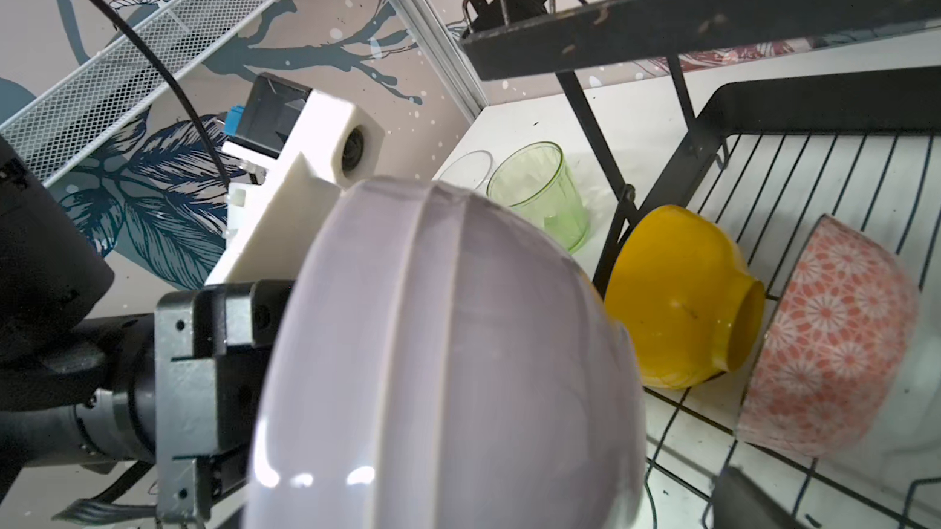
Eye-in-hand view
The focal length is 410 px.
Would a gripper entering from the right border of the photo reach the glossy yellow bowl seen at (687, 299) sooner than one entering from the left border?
yes
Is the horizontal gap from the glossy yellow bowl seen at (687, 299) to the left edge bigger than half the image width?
yes
